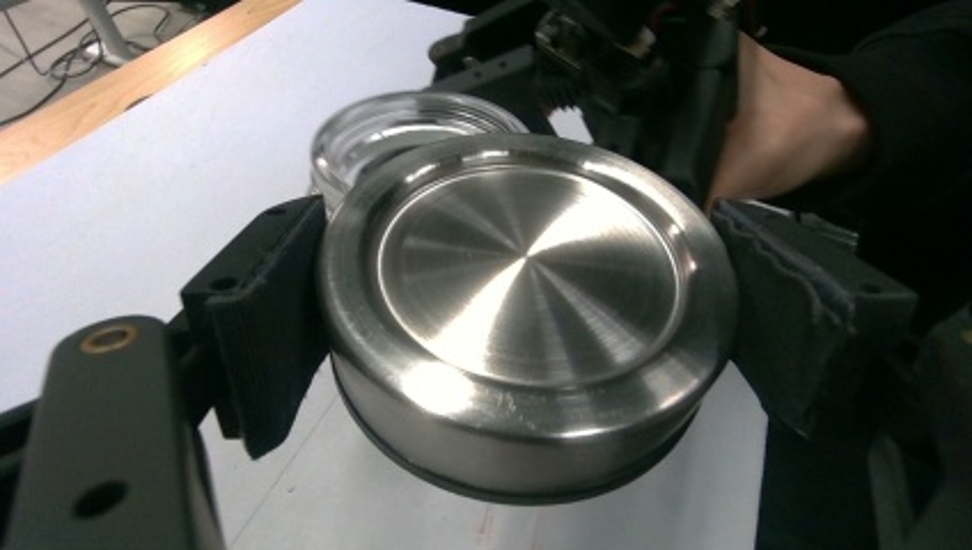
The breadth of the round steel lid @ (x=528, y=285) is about 0.070m.
